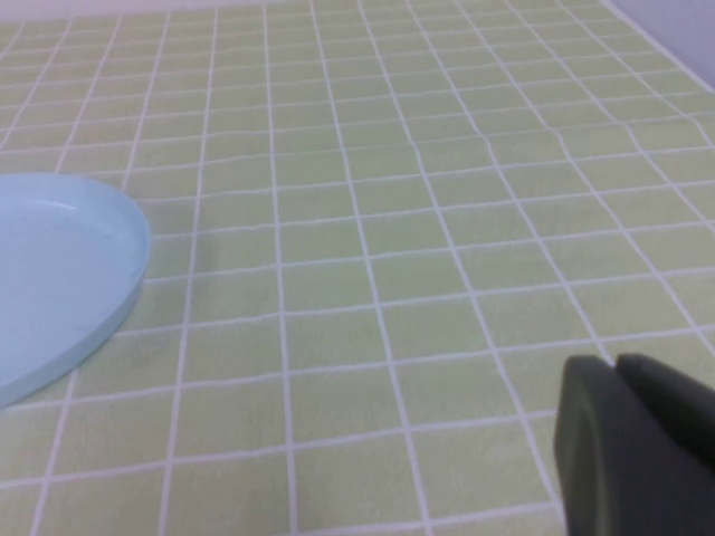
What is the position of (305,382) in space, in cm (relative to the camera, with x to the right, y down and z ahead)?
(-2.3, 4.6, 31.0)

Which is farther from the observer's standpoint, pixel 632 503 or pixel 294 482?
pixel 294 482

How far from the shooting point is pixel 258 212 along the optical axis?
0.414m

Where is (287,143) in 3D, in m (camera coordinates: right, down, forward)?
(-0.048, -0.098, 0.478)

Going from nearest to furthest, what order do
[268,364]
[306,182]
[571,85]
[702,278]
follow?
1. [268,364]
2. [702,278]
3. [306,182]
4. [571,85]

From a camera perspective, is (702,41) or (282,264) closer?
(282,264)

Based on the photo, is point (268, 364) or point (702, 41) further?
point (702, 41)

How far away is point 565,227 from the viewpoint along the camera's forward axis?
39.5 cm

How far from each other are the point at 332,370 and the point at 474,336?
0.071 meters

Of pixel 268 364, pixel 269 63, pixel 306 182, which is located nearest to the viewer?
pixel 268 364

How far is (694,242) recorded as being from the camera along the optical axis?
1.253 feet

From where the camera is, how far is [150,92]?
547 mm

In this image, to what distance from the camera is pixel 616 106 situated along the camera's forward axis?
1.667ft

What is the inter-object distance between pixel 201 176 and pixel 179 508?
24.5 centimetres

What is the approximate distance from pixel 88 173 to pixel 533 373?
31.6 cm

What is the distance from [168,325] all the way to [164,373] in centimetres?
3.3

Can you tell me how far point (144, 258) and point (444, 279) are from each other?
159 mm

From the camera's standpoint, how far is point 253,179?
444mm

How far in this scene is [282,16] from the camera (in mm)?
671

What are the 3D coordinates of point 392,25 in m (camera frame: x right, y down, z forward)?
(0.035, -0.244, 0.645)

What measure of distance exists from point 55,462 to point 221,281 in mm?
124

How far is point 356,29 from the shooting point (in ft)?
2.100

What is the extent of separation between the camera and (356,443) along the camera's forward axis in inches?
11.16
